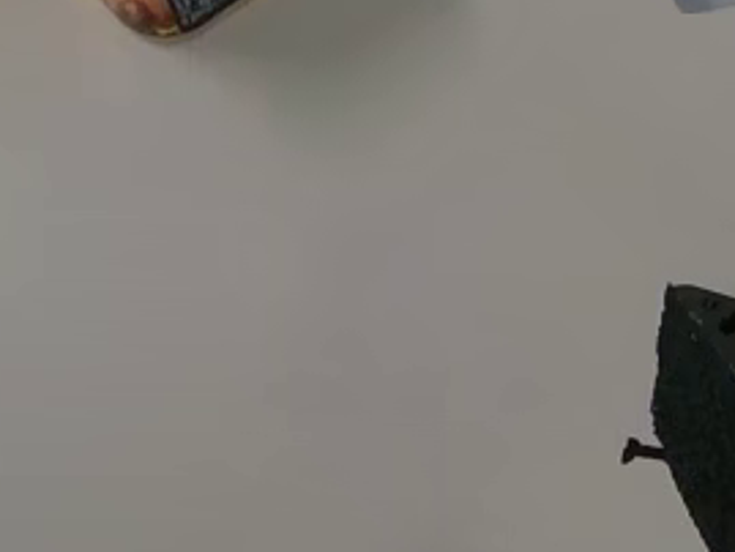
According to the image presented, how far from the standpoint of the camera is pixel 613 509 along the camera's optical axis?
0.229 meters

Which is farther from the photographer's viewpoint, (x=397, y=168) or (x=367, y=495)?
(x=397, y=168)

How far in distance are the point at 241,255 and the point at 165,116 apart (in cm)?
4.1

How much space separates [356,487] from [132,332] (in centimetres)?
6.2

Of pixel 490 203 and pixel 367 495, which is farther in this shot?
pixel 490 203

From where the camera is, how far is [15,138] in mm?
263

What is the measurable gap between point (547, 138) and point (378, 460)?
87mm

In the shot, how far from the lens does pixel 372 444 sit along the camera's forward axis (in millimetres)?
236

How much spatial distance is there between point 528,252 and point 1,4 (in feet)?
0.480

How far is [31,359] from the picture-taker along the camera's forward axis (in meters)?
0.245

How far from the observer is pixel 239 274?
0.249 meters

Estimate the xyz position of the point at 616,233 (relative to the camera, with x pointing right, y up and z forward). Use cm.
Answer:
(5.8, 1.0, 24.9)

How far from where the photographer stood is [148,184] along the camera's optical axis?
25.7cm

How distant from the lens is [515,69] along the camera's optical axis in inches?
10.35

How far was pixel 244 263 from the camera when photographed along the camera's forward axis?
0.250 metres

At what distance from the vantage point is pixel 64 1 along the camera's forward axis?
10.78 inches

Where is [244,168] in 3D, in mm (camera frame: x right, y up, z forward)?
(-29, 25, 257)

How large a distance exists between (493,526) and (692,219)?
0.085 meters

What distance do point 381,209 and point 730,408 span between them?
15.8 centimetres

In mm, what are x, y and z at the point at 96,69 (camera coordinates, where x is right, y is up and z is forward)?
(-66, 50, 267)
